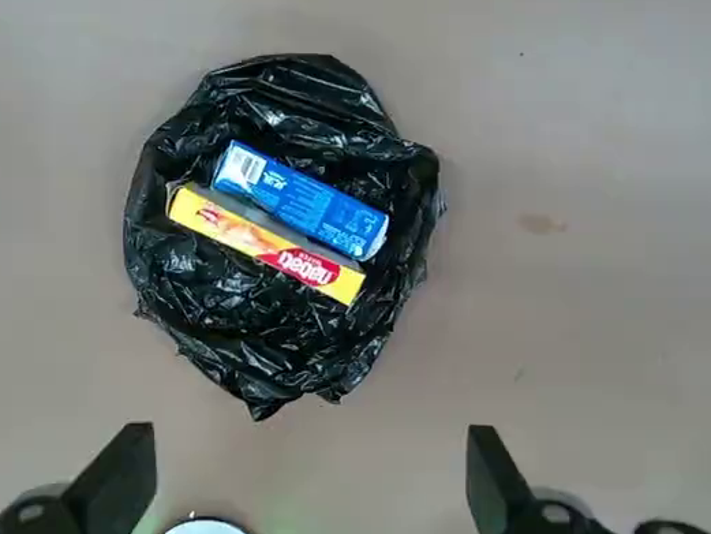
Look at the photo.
Pixel [287, 287] is at a depth of 616 millimeters.
Relative to the camera, the long yellow-orange pack near [265, 245] sits at a depth of 506 millimeters.
Looking through the camera, the blue pack near [299, 202] is about 531 millimeters away.
